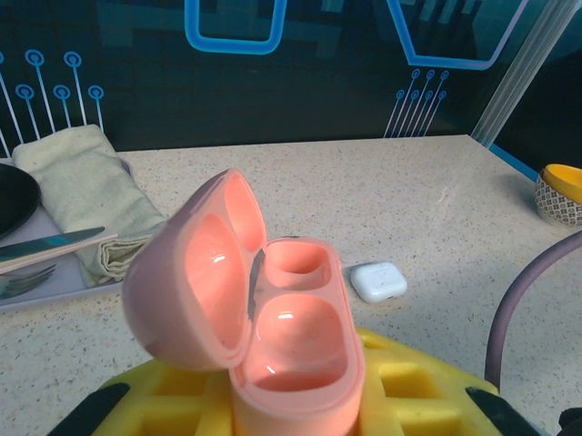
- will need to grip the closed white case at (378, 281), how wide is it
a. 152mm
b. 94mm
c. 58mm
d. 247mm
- c.
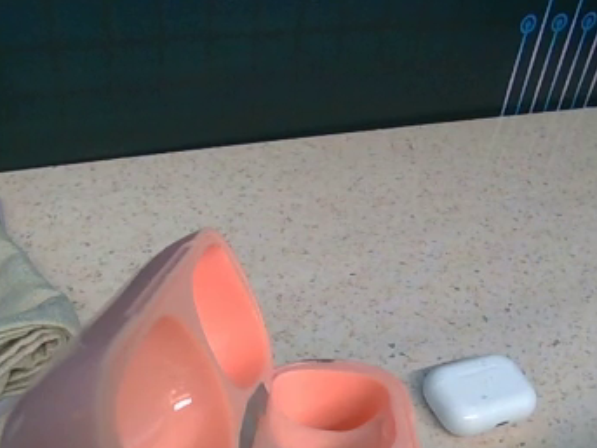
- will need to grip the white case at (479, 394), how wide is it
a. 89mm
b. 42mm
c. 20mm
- b.
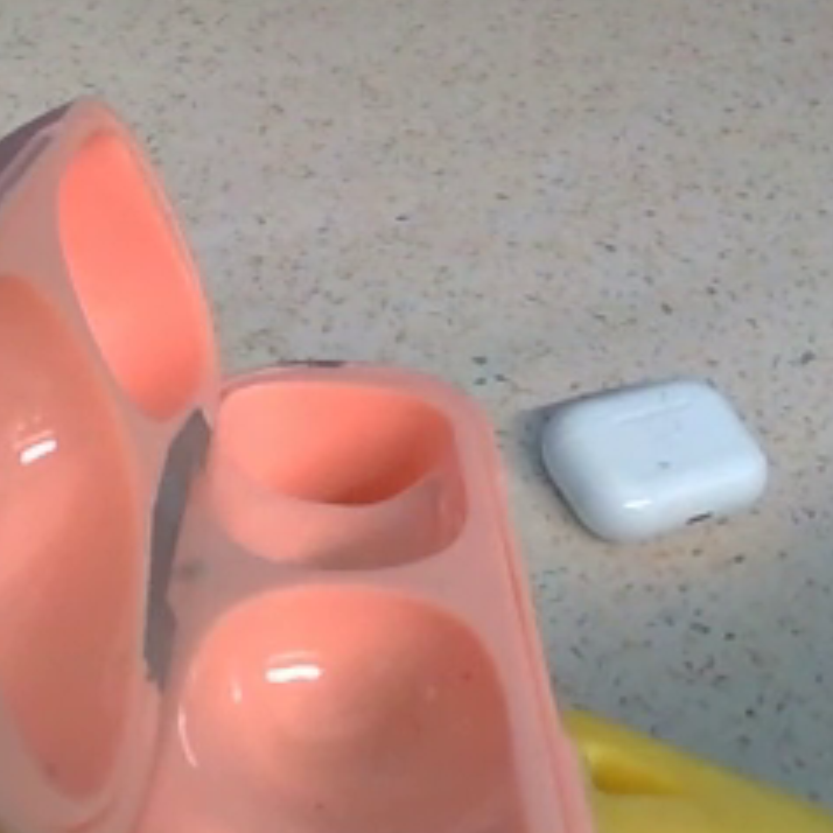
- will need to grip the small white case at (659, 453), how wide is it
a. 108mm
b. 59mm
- b.
